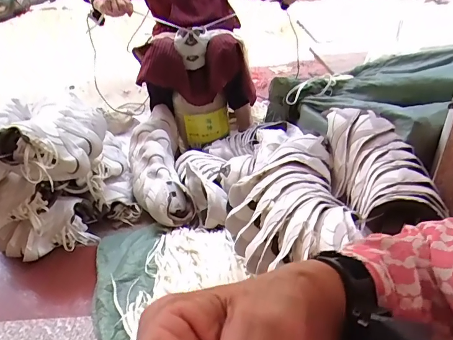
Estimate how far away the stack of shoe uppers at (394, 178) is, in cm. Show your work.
Opposite edges: (331, 108), (397, 231)
Physical size ≈ 32.5 cm
Size in pixels = √((397 − 331)² + (231 − 108)²) = 140 px
Focal length ≈ 380 px
Depth = focal length × physical size ÷ size in pixels = 380 × 32.5 ÷ 140 = 88.2 cm
